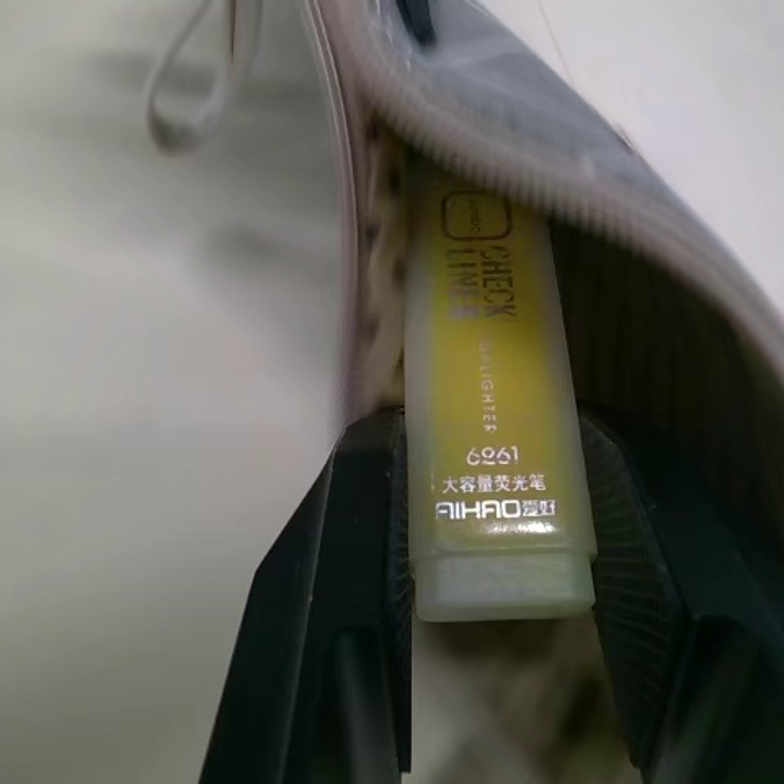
| width of the yellow highlighter at column 489, row 376 in scene | 2 cm |
| the yellow highlighter at column 489, row 376 distance to camera | 9 cm |
